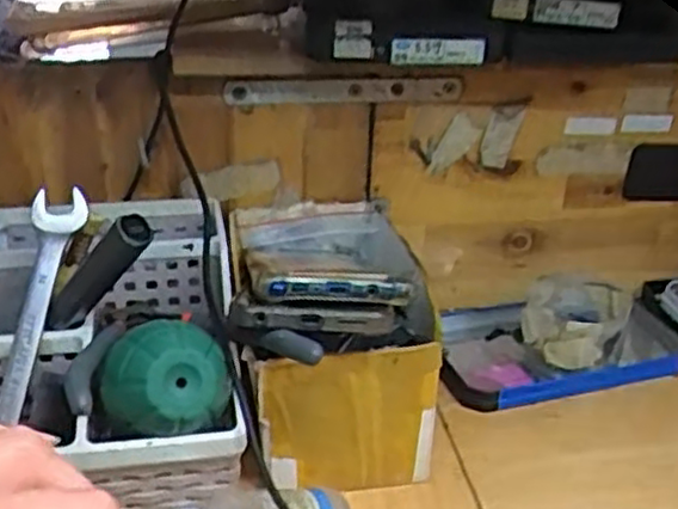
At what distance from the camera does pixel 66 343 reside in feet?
1.402

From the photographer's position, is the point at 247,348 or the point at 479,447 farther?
the point at 479,447

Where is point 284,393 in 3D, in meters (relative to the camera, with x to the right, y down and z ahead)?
(-0.027, 0.070, 0.421)

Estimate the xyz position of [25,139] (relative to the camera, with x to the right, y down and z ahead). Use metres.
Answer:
(-0.194, -0.071, 0.516)

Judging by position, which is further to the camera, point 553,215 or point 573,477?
point 553,215

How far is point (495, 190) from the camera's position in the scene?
0.563 m

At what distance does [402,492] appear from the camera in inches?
18.09

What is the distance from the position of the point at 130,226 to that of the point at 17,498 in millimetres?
193

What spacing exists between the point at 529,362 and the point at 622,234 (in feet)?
0.372

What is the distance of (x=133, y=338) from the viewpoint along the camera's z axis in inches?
15.46

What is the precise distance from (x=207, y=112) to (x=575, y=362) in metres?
0.279

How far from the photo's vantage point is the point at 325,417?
0.432m

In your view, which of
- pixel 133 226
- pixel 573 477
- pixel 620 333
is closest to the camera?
pixel 133 226

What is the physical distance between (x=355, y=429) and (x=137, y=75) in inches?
9.58

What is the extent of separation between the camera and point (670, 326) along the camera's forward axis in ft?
1.846

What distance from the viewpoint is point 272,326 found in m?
0.392

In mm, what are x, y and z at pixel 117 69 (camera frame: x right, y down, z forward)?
(-131, -109, 494)

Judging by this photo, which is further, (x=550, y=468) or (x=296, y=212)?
(x=296, y=212)

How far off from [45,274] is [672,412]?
1.206 ft

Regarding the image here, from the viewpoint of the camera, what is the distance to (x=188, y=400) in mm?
375

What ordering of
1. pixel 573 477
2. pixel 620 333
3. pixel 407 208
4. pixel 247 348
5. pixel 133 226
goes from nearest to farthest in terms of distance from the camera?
pixel 133 226
pixel 247 348
pixel 573 477
pixel 620 333
pixel 407 208

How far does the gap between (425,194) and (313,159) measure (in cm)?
8.2

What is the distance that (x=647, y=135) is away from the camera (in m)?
0.536
